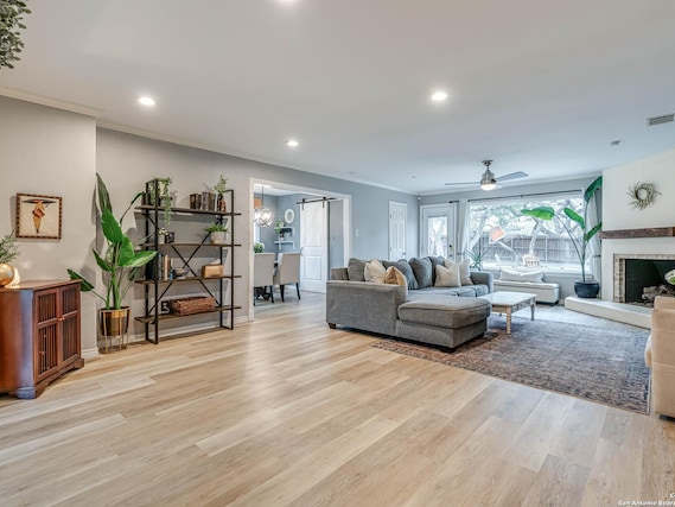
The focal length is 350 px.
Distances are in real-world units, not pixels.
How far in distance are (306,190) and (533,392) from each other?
4790mm

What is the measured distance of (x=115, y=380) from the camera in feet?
9.94

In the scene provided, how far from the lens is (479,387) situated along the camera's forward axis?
284cm

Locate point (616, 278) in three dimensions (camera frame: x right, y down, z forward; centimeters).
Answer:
(477, 43, 597)

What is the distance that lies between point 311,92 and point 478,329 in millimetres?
3222

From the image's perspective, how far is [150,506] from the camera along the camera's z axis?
61.2 inches

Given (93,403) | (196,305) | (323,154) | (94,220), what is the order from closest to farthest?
(93,403) → (94,220) → (196,305) → (323,154)

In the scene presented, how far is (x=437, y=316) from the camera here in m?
3.82

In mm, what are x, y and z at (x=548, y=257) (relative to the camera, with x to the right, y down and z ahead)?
(4483, 75, 7424)

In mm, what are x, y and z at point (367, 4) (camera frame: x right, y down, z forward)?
(171, -1428, 2016)

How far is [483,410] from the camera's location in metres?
2.46

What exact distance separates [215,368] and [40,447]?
1391mm

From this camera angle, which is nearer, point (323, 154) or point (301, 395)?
point (301, 395)

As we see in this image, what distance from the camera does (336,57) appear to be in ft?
8.56

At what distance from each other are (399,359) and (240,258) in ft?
9.50

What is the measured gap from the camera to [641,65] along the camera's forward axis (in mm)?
2651

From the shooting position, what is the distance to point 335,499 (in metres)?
1.59

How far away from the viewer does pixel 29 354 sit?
8.91 ft

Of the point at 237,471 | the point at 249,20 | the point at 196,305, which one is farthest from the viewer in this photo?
the point at 196,305

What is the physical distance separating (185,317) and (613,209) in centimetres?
708

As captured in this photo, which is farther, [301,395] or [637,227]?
[637,227]

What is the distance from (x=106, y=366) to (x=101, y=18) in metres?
2.91

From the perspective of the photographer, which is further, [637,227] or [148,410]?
[637,227]
